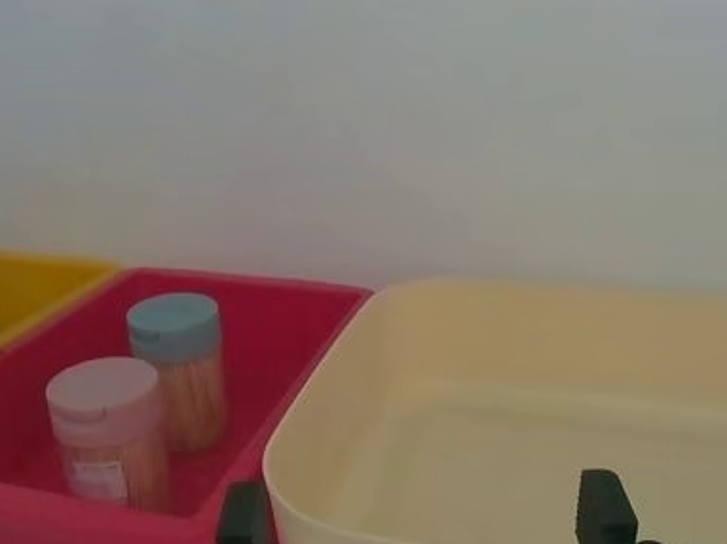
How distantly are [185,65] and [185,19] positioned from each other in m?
0.03

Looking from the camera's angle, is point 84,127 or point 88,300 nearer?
point 88,300

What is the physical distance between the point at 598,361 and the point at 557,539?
14.0cm

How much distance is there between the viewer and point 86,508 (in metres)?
0.28

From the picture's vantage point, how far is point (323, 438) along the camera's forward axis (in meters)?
0.36

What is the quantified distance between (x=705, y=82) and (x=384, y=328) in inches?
9.34

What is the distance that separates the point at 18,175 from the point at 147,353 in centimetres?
27.4

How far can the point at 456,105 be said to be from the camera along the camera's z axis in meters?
0.48

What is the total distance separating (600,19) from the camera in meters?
0.44

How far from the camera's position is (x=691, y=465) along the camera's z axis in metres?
0.41

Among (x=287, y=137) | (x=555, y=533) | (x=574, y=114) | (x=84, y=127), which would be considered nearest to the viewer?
(x=555, y=533)

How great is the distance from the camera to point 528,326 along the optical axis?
0.47m

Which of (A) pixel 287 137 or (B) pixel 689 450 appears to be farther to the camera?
(A) pixel 287 137

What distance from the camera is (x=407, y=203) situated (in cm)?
51.5

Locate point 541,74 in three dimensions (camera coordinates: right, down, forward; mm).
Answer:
(109, -120, 462)

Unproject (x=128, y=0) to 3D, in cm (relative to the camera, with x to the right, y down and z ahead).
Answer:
(-15.8, -18.2, 52.1)

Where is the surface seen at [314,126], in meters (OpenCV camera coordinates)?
(-0.033, -0.098, 0.514)

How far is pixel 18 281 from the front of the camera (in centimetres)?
54.2

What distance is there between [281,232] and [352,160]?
7.7 centimetres

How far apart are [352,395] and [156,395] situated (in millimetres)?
111

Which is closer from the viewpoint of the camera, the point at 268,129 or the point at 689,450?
the point at 689,450

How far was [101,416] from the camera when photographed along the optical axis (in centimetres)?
32.4

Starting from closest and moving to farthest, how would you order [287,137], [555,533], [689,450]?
[555,533]
[689,450]
[287,137]
